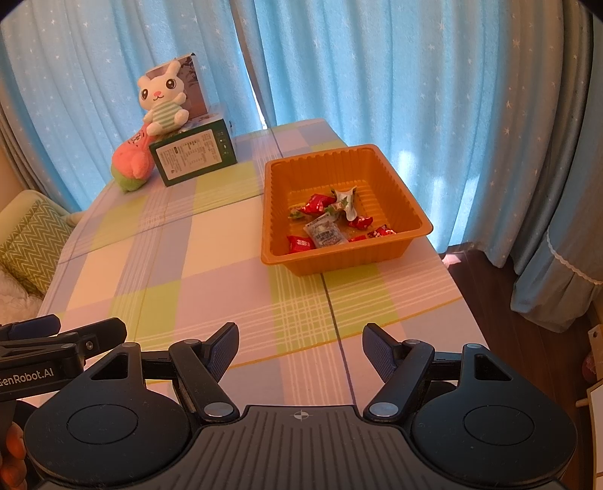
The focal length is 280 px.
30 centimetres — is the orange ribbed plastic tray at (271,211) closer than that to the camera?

No.

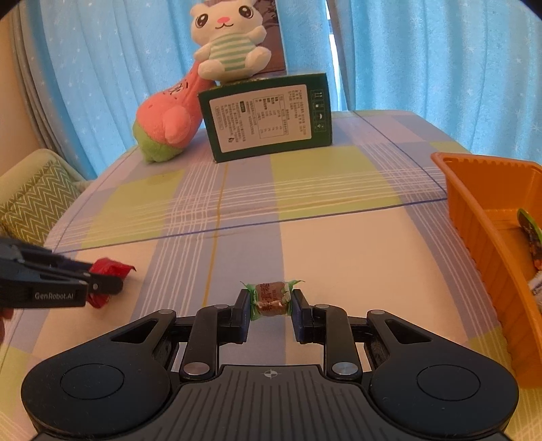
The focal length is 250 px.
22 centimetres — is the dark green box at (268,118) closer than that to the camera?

No.

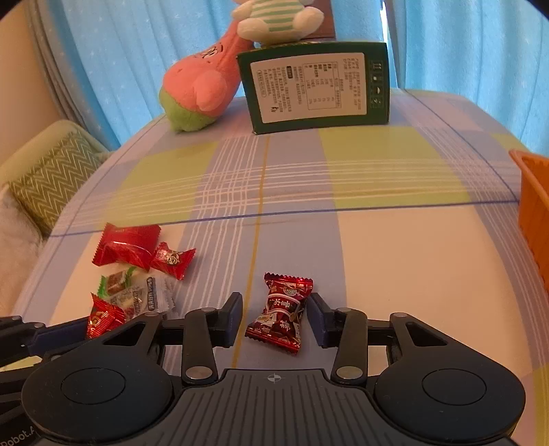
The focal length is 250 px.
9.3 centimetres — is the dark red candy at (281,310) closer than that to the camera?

No.

